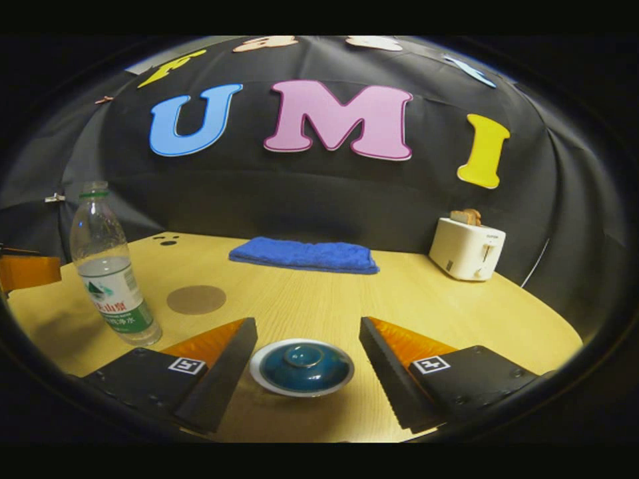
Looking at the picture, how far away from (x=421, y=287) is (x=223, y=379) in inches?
17.63

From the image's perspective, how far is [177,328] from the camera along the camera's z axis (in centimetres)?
21.5

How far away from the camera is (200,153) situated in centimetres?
53.9

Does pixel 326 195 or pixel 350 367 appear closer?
pixel 350 367

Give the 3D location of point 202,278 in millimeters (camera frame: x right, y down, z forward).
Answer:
(-234, 88, 373)

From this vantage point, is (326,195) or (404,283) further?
(326,195)

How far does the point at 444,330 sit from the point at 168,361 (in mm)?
348

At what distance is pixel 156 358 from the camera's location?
0.196 feet

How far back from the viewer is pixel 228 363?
0.084m

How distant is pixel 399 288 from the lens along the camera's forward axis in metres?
0.414

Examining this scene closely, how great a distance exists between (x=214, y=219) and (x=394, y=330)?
2.203 feet

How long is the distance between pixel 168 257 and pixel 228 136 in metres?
0.426

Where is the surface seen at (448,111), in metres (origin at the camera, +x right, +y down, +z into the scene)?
(0.407, -0.451, 0.448)

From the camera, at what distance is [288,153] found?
1.783 feet

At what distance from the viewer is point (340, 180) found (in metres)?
0.572

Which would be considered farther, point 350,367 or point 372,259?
point 372,259

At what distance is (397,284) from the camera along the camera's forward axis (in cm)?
43.4

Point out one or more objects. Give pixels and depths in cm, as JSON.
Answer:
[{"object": "coaster", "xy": [196, 299], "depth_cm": 29.6}, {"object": "cup", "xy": [303, 368], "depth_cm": 13.2}]
